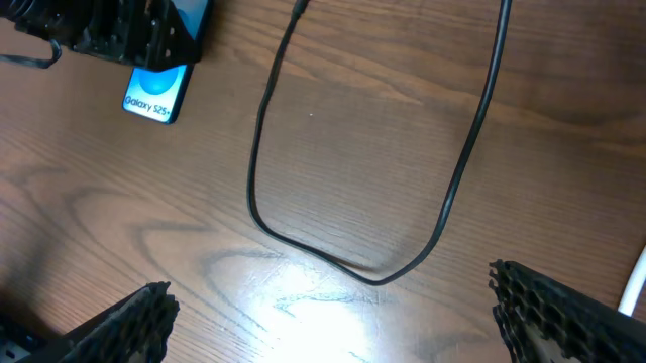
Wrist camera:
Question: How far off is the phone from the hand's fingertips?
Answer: around 13.8 in

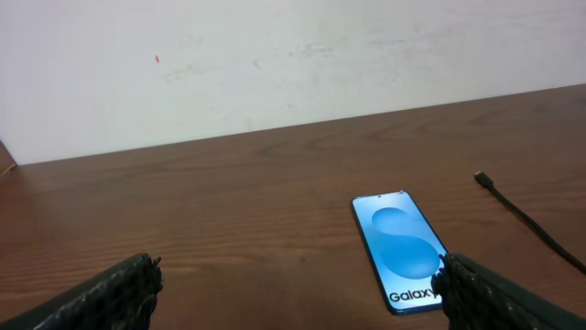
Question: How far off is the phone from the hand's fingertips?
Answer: around 9.6 in

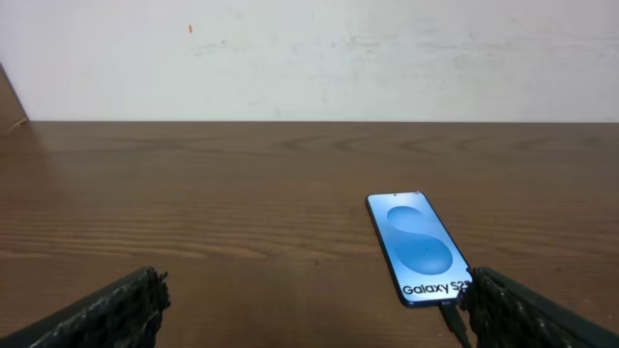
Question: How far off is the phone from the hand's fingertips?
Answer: around 9.7 in

